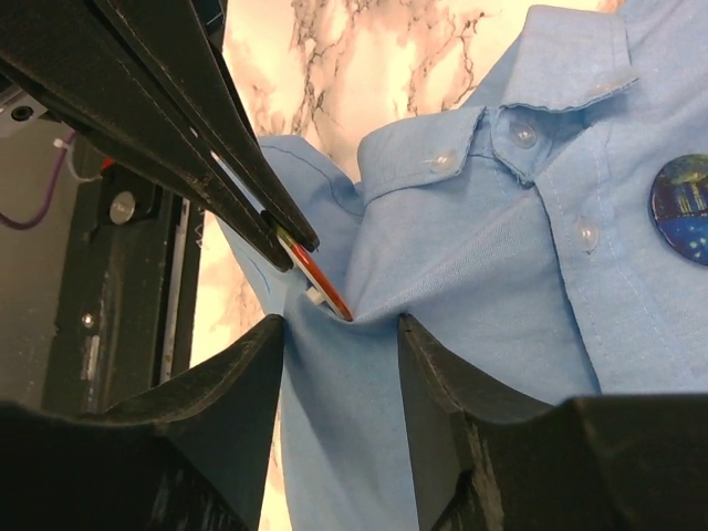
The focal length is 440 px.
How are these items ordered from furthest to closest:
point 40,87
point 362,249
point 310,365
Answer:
1. point 362,249
2. point 310,365
3. point 40,87

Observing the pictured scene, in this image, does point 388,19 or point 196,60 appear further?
point 388,19

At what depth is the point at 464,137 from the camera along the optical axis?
17.5cm

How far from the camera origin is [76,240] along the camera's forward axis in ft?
1.309

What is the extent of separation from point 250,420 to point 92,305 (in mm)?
334

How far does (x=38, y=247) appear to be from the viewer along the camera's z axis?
1.389ft

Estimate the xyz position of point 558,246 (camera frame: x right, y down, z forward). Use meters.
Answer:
(0.074, -0.008, 0.158)

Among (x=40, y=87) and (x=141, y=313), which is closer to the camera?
(x=40, y=87)

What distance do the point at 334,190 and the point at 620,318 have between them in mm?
126

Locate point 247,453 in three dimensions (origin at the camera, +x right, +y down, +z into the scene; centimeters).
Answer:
(-2.6, 4.3, 10.1)

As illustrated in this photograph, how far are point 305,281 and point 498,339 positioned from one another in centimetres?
7.5

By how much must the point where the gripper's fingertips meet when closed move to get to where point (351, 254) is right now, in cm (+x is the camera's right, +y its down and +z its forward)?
(0.4, -2.5, 2.5)

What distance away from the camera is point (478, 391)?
0.270 feet

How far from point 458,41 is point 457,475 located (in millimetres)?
290

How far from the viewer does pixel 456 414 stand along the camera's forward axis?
0.219 feet

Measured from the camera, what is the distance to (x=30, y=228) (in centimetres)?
43.5

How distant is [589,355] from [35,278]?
469 millimetres

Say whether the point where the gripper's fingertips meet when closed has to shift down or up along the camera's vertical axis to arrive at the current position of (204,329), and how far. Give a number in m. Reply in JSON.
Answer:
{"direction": "down", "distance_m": 0.025}

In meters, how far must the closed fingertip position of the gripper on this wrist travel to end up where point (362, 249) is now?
0.034

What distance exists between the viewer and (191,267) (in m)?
0.340

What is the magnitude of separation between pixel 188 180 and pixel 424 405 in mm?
75

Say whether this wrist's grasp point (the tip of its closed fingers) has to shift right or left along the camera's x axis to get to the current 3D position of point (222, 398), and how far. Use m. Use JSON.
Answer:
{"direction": "left", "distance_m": 0.020}

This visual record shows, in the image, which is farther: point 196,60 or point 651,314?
point 651,314

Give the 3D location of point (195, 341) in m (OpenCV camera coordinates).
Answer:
(-0.119, 0.054, 0.319)

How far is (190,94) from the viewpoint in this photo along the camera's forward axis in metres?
0.096

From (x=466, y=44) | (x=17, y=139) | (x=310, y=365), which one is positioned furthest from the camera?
(x=17, y=139)

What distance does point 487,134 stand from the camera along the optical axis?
0.179 meters
